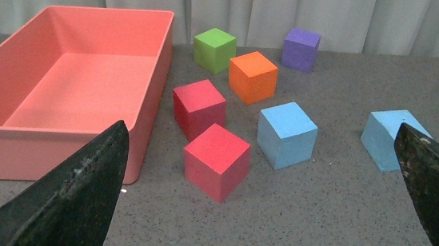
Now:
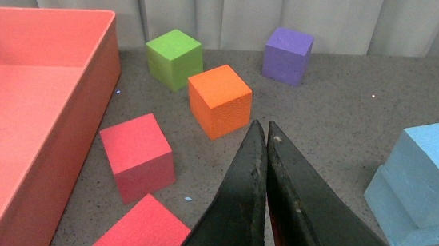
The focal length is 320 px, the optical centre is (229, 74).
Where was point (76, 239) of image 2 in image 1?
[160, 159]
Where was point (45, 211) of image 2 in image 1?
[145, 134]
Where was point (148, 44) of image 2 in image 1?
[196, 37]
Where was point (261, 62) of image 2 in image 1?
[279, 55]
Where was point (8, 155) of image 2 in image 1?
[100, 110]
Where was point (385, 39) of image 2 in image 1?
[376, 40]
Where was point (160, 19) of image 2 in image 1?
[201, 21]
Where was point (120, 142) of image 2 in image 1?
[189, 95]
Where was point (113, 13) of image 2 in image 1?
[172, 13]
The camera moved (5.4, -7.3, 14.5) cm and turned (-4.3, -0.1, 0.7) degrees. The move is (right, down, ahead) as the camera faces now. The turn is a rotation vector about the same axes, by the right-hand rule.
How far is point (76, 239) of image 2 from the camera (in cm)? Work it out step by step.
In image 1: (160, 159)
Lens distortion: small
With the camera's turn undone = (160, 159) rotated by (4.3, 0.1, -0.7) degrees = (163, 135)
Disparity in y = 135 - 239 = -104 px
Pixels from centre = 135 - 74 = 61 px
Depth = (focal length * move down - pixels from centre * move ahead) / disparity = (320 * (-7.3) - 61 * 14.5) / (-104) = (-2336 - 884.5) / (-104) = -3220.5 / (-104) = 31.0 cm
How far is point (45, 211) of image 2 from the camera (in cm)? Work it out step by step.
In image 1: (145, 134)
Lens distortion: small
With the camera's turn undone = (145, 134) rotated by (4.3, 0.1, -0.7) degrees = (147, 110)
Disparity in x = 147 - 45 = 102 px
Pixels from centre = 147 - 229 = -82 px
Depth = (focal length * move right - pixels from centre * move ahead) / disparity = (320 * 5.4 - (-82) * 14.5) / 102 = (1728 - (-1189)) / 102 = 2917 / 102 = 28.6 cm
